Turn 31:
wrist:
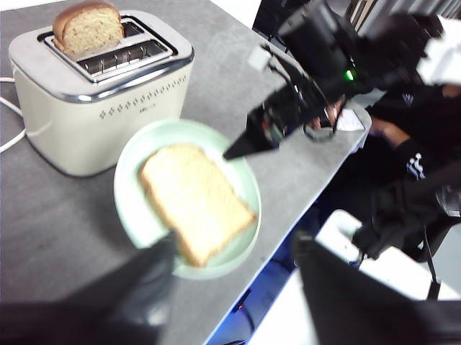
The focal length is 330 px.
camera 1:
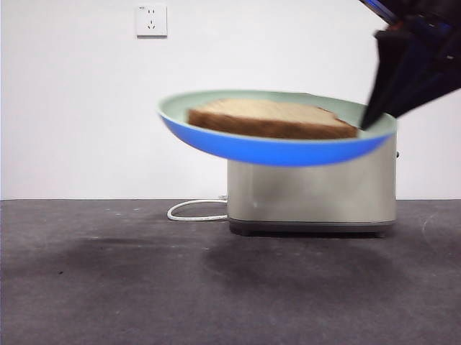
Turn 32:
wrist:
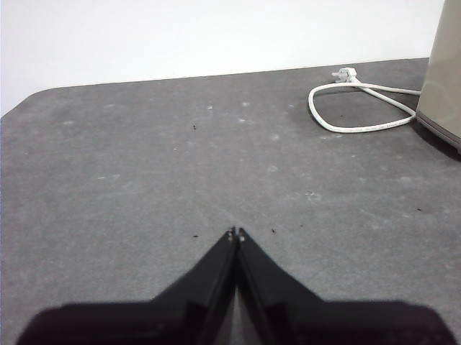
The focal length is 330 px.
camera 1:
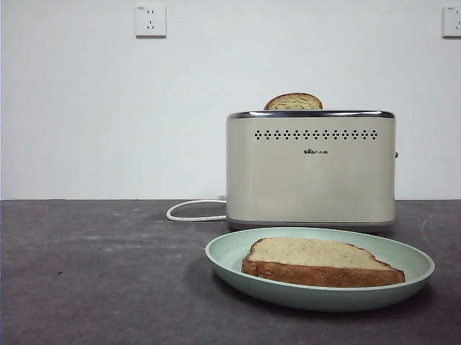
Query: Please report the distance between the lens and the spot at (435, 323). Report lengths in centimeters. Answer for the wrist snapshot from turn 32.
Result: Relative to the camera, the spot at (435, 323) sits at a depth of 5.2 centimeters.
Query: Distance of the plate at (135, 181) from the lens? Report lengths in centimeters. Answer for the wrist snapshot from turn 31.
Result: From where the picture was taken, the plate at (135, 181) is about 42.1 centimeters away.
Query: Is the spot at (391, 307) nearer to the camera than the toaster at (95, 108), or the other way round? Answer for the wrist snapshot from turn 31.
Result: In the depth comparison of the toaster at (95, 108) and the spot at (391, 307), the closer one is the spot at (391, 307).
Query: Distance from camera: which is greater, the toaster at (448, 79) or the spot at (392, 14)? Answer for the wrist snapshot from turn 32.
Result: Given the toaster at (448, 79) and the spot at (392, 14), the farther one from the lens is the spot at (392, 14).
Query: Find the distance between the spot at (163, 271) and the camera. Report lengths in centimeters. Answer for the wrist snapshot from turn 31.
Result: The spot at (163, 271) sits 11.0 centimeters from the camera.
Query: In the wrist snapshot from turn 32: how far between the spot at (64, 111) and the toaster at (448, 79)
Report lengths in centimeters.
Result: The direct distance between the spot at (64, 111) and the toaster at (448, 79) works out to 59.8 centimeters.
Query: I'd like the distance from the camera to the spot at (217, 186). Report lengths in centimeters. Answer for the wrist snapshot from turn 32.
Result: From the lens, the spot at (217, 186) is about 37.3 centimeters away.
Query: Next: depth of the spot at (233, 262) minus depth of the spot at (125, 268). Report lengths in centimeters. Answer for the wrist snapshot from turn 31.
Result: The range offset of the spot at (233, 262) beyond the spot at (125, 268) is 30.3 centimeters.
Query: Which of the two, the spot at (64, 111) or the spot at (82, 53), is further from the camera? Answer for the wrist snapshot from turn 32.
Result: Comparing the spot at (64, 111) with the spot at (82, 53), the object at greater depth is the spot at (82, 53).
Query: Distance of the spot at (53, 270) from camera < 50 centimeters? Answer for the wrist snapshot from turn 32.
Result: yes
